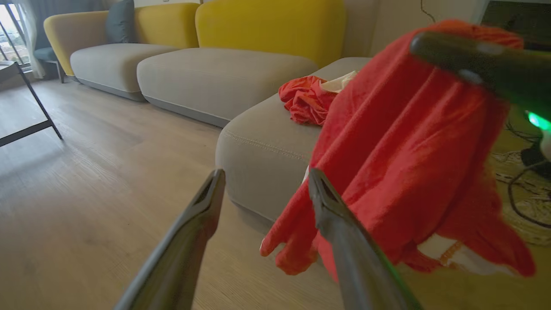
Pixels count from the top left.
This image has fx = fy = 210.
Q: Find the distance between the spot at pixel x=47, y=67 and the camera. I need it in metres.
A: 2.23 meters
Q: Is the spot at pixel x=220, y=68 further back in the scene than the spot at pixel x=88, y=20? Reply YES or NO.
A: NO
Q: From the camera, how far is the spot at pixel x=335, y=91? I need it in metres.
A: 0.45 meters
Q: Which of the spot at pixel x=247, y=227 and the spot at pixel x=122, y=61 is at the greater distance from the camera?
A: the spot at pixel x=122, y=61
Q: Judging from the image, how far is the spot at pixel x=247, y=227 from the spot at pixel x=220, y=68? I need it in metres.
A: 0.79 meters
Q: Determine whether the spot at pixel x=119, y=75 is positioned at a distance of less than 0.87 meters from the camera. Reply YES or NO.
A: NO
